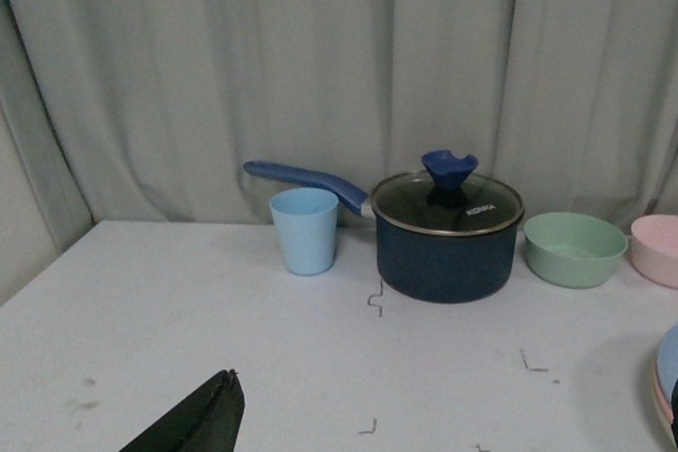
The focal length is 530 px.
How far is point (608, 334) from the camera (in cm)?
53.6
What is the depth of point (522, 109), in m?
0.601
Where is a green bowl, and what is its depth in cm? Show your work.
Position in the image: (579, 263)
Edges: (526, 250), (625, 250)
Span in the image = 625 - 526 = 99 px
Physical span ≈ 11.3 cm
Depth = focal length × physical span / span in the image = 530 × 11.3 / 99 = 60.5 cm
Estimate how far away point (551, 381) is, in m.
0.478
